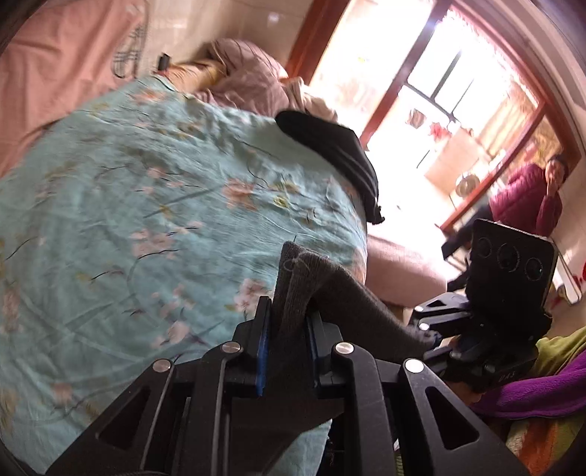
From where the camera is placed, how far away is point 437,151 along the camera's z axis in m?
2.966

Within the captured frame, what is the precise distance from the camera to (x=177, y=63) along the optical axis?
0.801 m

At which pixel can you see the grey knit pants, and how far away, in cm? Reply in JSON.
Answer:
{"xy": [310, 288], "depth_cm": 10.6}

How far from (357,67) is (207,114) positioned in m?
1.659

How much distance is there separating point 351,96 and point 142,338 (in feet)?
6.710

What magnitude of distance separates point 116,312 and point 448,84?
3.877 meters

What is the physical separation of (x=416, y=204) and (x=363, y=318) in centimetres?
298.3

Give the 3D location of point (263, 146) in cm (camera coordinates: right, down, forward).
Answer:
(-5.7, -18.2, 43.2)

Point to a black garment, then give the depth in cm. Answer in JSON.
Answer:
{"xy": [340, 158], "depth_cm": 46.0}

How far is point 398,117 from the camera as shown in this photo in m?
2.780

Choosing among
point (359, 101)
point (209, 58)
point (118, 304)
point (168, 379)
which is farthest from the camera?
point (359, 101)

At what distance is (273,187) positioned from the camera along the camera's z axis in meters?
0.367

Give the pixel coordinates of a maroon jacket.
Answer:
(531,194)

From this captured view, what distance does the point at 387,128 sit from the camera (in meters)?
2.920

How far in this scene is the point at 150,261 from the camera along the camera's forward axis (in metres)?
0.234

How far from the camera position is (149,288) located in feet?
0.708

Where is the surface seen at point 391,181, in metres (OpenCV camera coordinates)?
(1.242, -0.720, 2.680)

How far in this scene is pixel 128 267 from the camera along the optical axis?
0.714 ft

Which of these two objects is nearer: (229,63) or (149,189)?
(149,189)

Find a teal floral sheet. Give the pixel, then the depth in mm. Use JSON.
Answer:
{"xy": [143, 202], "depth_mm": 271}

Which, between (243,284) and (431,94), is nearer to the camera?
(243,284)
